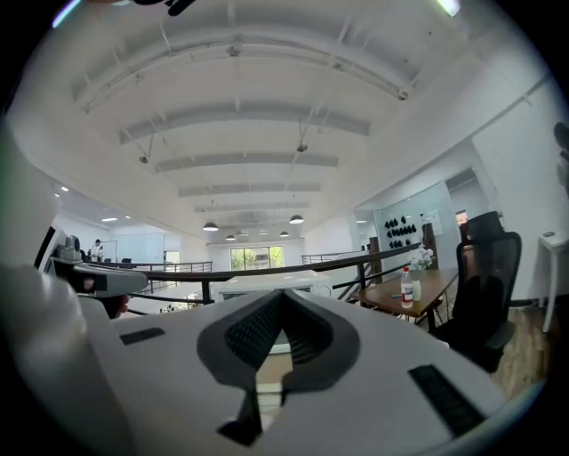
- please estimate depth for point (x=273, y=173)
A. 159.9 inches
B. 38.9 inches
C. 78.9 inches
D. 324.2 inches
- A
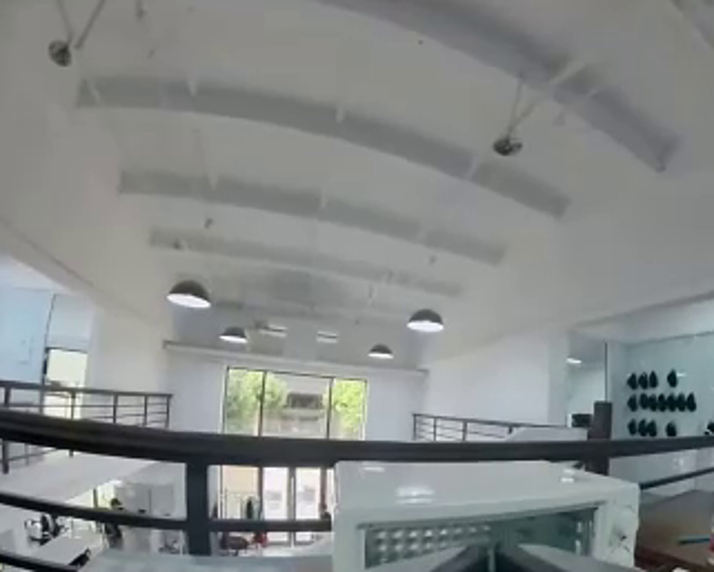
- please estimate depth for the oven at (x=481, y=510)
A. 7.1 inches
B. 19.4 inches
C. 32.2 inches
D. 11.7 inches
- D
